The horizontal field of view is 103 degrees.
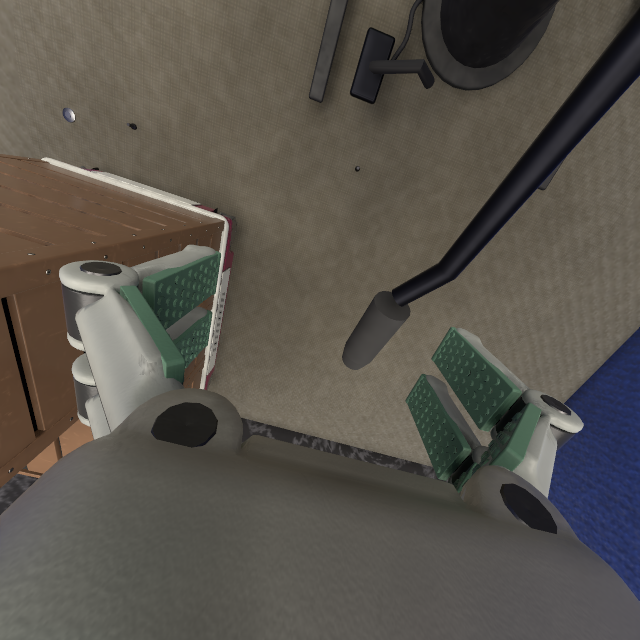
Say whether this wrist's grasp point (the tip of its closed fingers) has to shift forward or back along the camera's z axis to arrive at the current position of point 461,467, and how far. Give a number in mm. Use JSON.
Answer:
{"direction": "back", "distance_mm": 29}

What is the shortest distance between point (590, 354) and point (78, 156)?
6.579 ft

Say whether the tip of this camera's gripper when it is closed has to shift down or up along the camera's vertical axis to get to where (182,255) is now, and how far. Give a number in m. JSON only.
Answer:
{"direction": "up", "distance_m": 0.031}

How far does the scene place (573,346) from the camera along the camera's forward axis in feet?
3.380

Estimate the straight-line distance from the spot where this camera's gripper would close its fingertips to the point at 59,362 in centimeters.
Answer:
39.1

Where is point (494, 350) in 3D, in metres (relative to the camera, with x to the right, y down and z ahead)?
(0.723, 0.126, 1.052)

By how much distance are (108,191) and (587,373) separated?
5.892 ft

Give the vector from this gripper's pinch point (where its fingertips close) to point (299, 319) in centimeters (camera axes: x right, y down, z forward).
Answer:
(-8.5, -1.0, 89.7)

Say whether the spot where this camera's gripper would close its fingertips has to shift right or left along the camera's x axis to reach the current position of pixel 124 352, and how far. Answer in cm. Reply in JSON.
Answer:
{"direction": "left", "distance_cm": 4.1}

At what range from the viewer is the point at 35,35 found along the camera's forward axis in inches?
27.06

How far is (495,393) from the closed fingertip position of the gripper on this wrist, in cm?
7.3

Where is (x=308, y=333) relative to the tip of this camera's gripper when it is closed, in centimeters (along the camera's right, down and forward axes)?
(-5.0, 4.8, 92.3)

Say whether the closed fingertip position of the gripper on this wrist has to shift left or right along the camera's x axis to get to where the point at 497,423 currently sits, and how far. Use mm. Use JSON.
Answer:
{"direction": "right", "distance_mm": 61}

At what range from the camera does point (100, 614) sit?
0.063ft

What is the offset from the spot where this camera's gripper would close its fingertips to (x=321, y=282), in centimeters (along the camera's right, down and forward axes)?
(0.3, -14.9, 82.6)

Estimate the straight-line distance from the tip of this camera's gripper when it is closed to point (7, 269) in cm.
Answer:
31.7

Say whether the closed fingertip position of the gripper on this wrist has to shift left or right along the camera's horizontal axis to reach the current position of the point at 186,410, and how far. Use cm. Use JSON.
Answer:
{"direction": "left", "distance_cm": 2.2}

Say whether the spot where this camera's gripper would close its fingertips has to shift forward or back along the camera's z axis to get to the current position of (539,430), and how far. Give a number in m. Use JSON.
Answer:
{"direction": "back", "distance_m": 0.063}

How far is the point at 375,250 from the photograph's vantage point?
2.943 ft

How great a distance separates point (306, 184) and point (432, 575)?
0.916 metres
